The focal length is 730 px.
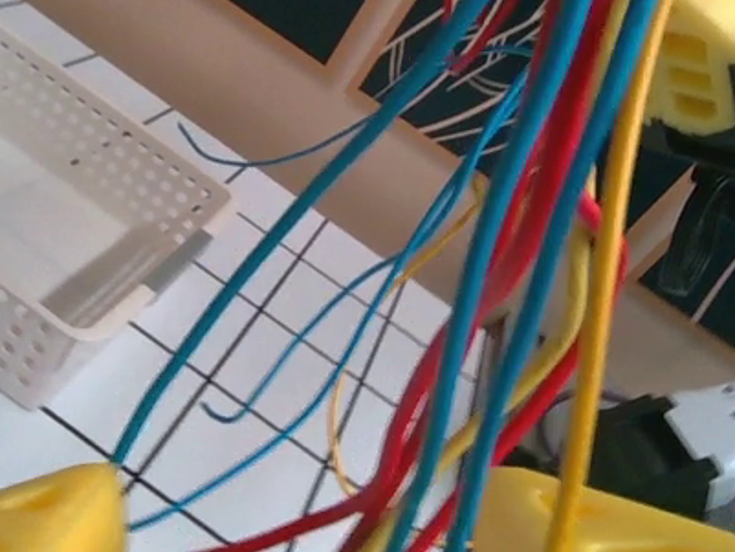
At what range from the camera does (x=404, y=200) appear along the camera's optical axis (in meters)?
0.80

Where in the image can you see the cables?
(567,160)

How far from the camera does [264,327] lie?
57.4cm

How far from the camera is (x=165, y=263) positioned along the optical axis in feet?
1.41

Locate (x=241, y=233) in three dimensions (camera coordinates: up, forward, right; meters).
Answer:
(0.038, 0.646, -0.114)

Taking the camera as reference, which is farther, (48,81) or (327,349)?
(327,349)

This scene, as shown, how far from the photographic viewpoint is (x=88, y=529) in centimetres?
7.8

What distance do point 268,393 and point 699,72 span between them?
40.5cm

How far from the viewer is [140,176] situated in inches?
21.36

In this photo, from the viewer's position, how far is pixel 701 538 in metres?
0.08

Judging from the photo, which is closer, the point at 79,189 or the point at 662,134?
the point at 662,134

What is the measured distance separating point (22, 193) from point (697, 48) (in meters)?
0.48

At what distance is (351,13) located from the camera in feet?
2.36

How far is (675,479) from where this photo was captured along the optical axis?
18.02 inches

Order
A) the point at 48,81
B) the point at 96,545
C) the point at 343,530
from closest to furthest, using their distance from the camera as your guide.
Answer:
the point at 96,545, the point at 343,530, the point at 48,81

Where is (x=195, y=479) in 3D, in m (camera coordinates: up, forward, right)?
(-0.123, 0.437, -0.105)

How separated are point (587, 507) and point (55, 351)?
340mm

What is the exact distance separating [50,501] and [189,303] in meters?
0.47
